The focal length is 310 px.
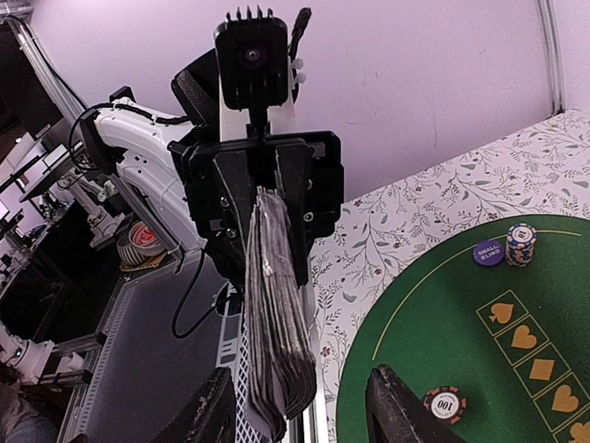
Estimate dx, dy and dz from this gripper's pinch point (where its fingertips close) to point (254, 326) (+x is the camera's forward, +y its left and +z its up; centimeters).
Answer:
(-0.9, 1.3, 2.2)

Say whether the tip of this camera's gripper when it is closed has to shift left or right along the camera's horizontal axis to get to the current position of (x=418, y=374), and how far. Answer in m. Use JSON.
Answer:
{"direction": "right", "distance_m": 0.139}

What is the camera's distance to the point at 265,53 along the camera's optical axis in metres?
0.138

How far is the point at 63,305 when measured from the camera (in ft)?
8.985

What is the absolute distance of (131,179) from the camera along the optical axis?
1.413 feet

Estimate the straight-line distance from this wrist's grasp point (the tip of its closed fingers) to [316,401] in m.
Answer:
0.305

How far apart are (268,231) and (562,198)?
1.649 ft

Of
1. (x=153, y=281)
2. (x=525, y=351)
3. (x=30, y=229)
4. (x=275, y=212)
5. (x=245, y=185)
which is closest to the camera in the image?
(x=275, y=212)

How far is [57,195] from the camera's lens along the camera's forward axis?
3.166 m

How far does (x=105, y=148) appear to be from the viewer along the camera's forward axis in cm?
39.7

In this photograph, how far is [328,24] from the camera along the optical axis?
1.613 feet

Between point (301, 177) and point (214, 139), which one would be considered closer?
point (301, 177)

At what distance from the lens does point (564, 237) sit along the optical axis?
0.327 meters

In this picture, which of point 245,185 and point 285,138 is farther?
point 285,138

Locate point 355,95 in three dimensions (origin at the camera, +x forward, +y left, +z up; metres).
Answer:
(0.575, -0.115, 0.242)

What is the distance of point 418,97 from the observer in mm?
575

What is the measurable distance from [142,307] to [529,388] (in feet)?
2.484

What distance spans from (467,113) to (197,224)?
63.2 cm

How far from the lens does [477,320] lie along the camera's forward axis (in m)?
0.323

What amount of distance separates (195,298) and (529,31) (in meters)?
0.929

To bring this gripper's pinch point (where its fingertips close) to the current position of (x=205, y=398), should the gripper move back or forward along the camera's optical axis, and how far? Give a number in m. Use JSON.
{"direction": "back", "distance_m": 0.022}

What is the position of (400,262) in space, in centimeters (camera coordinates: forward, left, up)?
(45.3, -15.7, -6.4)

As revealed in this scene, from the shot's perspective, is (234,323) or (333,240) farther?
(333,240)

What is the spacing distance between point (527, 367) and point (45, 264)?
3.750 meters

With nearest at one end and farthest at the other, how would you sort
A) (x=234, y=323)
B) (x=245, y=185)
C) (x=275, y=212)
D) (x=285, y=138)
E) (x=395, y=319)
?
(x=275, y=212), (x=245, y=185), (x=285, y=138), (x=395, y=319), (x=234, y=323)

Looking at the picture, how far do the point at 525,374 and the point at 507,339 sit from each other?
0.049 metres

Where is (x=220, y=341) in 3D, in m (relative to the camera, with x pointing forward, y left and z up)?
(0.489, 0.126, -0.203)
